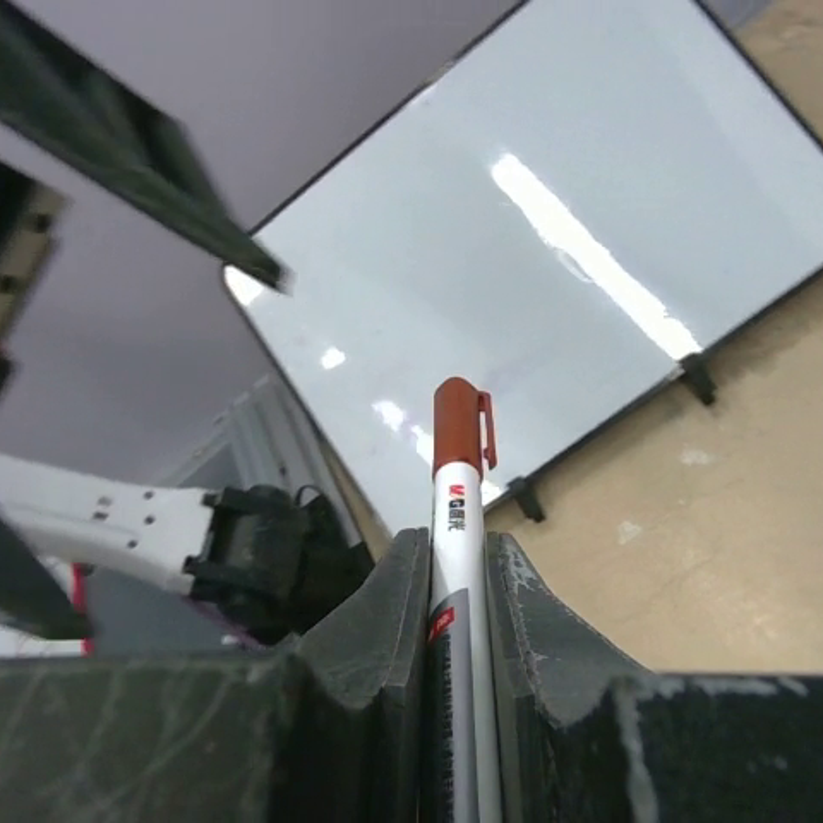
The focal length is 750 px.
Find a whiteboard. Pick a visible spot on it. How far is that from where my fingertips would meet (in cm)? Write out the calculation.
Where the fingertips would meet: at (462, 554), depth: about 14.8 cm
Whiteboard: at (592, 201), depth: about 53.7 cm
Ahead = object depth - fingertip depth = 53.7 - 14.8 = 38.9 cm
Right of the fingertips: about 8.9 cm
Down from the fingertips: about -18.6 cm
Distance = sqrt(ahead^2 + right^2 + down^2) = sqrt(38.9^2 + 8.9^2 + (-18.6)^2) = 44.0 cm
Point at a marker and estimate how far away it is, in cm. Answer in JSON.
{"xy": [460, 787], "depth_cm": 9.2}
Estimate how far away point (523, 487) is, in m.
0.543
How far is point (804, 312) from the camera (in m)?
0.527
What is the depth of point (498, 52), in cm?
55.5
